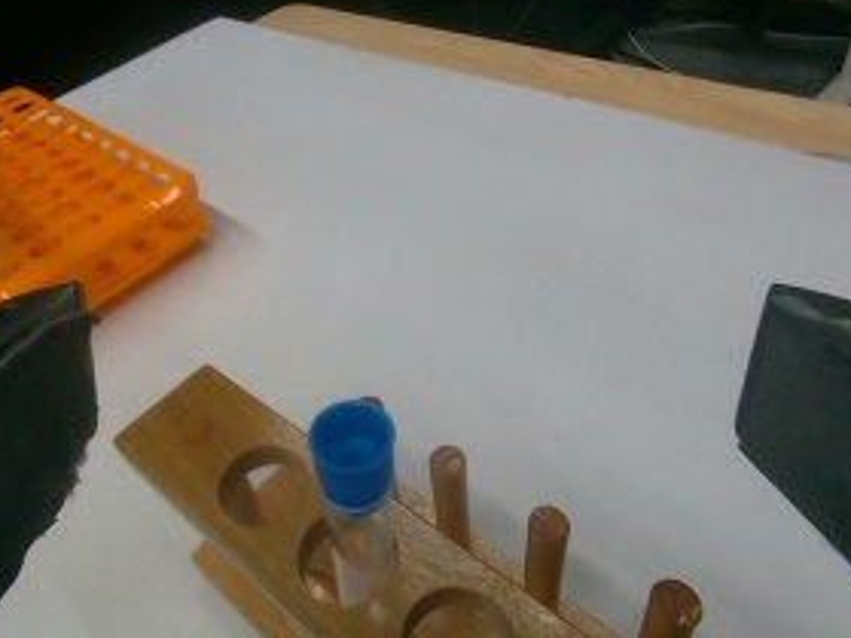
Estimate depth: the orange rack. (in inches) Return JSON.
Answer: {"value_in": 13.9}
Can you measure the blue cap at pixel (x=349, y=431) to the orange rack at pixel (x=89, y=206), in inches? Return JSON.
Answer: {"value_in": 10.7}
Grasp planning: width of the blue cap at pixel (x=349, y=431), in inches? Return JSON.
Answer: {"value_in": 0.6}
What would a ruler say the blue cap at pixel (x=349, y=431) is, lengthwise, in inches? Return JSON.
Answer: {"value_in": 0.8}
camera to the blue cap at pixel (x=349, y=431) distance pls
(in inches) Return JSON.
Answer: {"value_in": 5.0}
